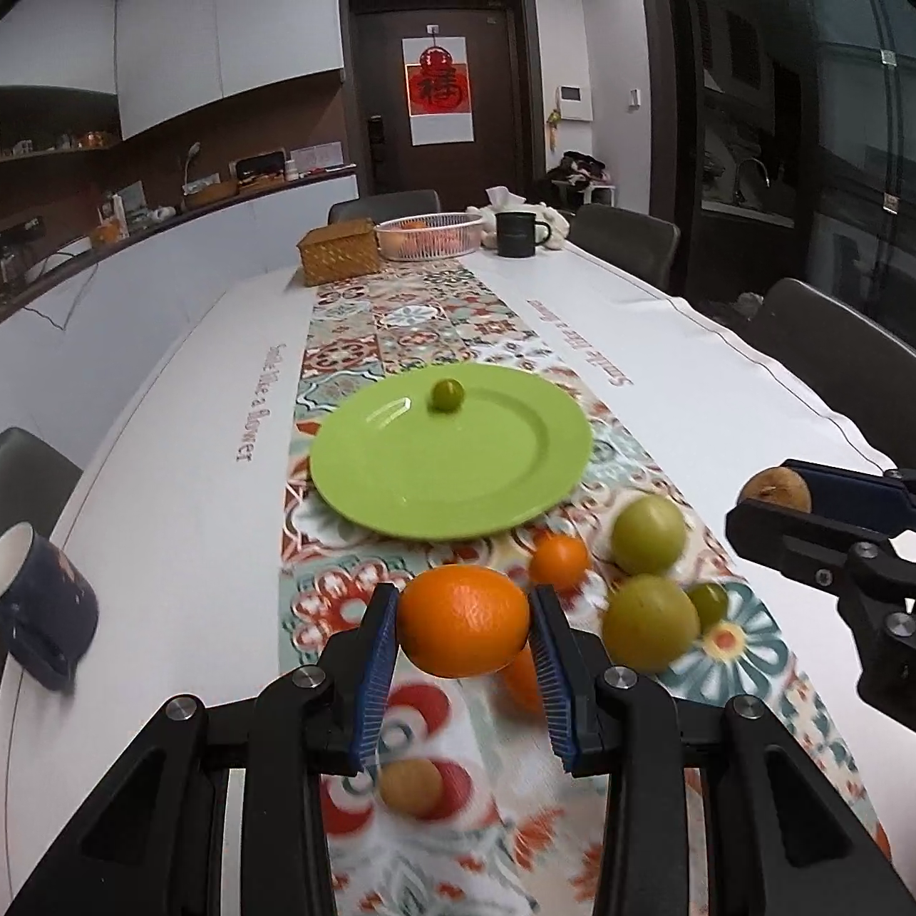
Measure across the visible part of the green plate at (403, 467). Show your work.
Physical size ≈ 21.2 cm
Edge pixels: (310, 464), (591, 439)
Size in the image = √((591 - 310)² + (464 - 439)²) = 282 px
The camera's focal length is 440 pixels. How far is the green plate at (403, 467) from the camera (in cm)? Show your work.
Depth = focal length · physical size / size in the image = 440 · 21.2 / 282 = 33.1 cm
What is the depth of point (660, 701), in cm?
6.9
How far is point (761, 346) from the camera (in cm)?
47.6
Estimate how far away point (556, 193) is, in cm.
186.0
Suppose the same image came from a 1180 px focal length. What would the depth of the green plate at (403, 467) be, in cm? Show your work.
Depth = focal length · physical size / size in the image = 1180 · 21.2 / 282 = 88.7 cm
